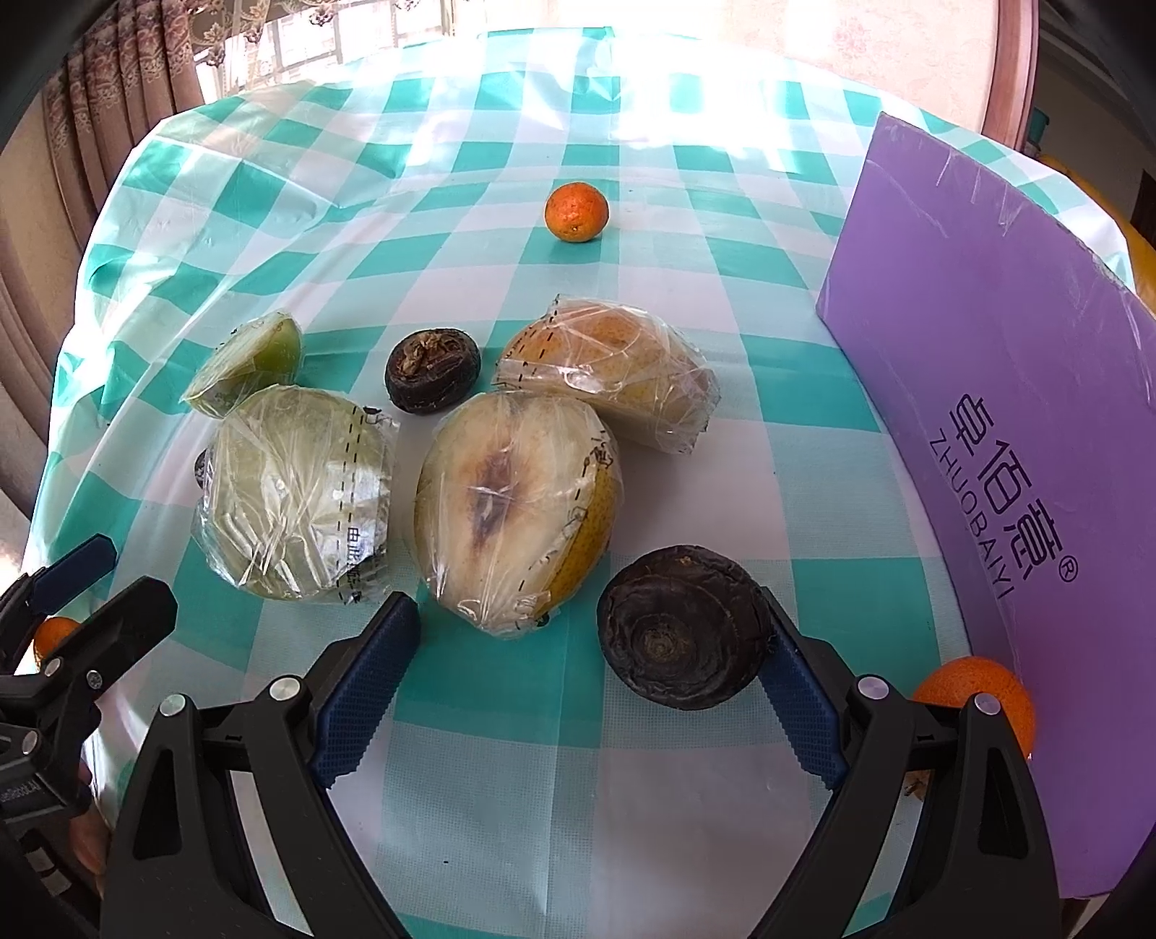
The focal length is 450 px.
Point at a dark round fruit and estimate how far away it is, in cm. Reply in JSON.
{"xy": [684, 620], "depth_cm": 8.9}
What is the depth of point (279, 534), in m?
0.097
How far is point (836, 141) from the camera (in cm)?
32.5
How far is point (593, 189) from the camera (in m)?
0.218
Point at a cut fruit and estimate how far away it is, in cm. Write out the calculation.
Pixel: (519, 487)
Opposite edges: (480, 627), (546, 397)
Apparent size = sqrt((546 - 480)^2 + (627 - 397)^2) = 239 px
Real size ≈ 5.7 cm
Depth = focal length * real size / apparent size = 450 * 5.7 / 239 = 10.7 cm
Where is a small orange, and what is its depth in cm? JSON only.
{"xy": [576, 206], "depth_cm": 21.7}
